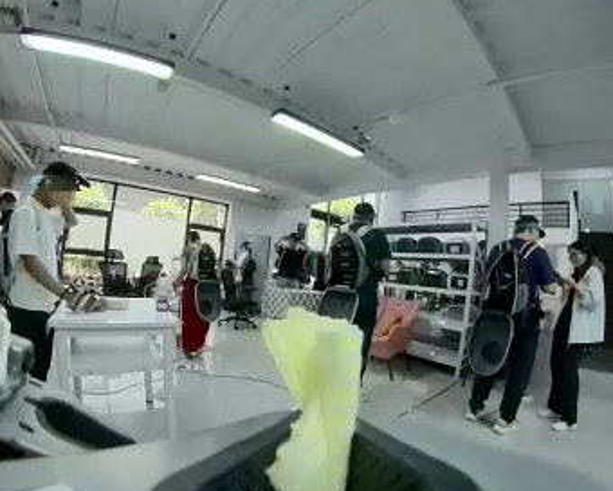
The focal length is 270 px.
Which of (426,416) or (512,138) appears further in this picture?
(512,138)

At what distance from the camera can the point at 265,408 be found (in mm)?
1866

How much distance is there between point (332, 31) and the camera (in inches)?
70.02

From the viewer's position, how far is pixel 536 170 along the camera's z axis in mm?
2650

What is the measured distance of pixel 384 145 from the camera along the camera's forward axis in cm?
342.7

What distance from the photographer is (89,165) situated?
4.123m

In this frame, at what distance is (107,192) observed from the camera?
4560 millimetres

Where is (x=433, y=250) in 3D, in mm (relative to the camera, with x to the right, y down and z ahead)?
(1608, 35, 3230)

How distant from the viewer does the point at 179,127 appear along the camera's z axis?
3.292 meters

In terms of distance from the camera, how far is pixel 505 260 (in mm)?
1669

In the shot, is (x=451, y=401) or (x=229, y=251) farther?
(x=229, y=251)

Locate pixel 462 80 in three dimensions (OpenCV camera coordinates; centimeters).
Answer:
(130.2, -145.5, 196.7)

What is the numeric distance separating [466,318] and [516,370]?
46.04 inches

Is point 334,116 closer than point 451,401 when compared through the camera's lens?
No

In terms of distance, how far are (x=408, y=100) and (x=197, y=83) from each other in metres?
1.960

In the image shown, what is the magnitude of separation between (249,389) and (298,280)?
2364 millimetres

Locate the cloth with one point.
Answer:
(318, 401)

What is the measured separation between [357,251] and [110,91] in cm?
311.9
